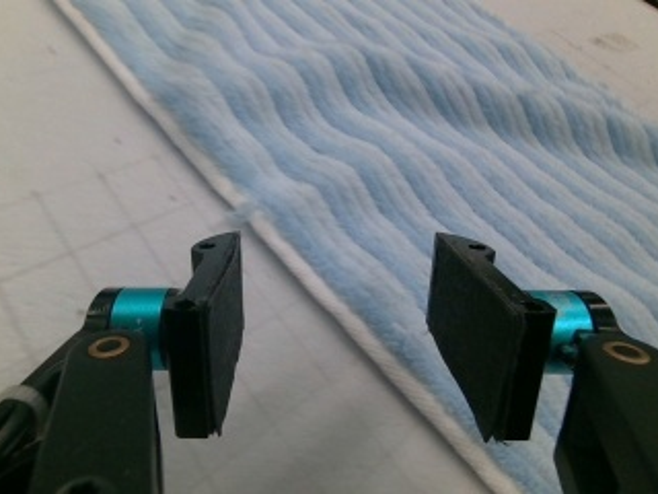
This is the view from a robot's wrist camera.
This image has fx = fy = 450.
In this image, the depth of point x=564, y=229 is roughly 19.9 centimetres.
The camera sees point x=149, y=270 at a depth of 12.5 centimetres.
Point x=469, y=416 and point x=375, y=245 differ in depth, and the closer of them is point x=469, y=416.
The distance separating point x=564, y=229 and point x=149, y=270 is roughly 17.1 centimetres.
